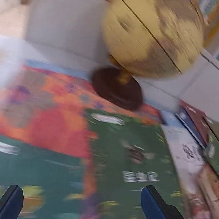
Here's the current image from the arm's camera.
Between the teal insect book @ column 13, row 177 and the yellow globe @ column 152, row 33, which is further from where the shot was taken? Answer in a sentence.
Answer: The yellow globe lies farther out.
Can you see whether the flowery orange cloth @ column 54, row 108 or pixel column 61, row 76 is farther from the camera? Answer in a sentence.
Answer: That would be pixel column 61, row 76.
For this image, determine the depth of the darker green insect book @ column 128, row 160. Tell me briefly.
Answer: 269 mm from the camera.
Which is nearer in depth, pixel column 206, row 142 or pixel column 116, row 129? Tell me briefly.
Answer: Pixel column 116, row 129.
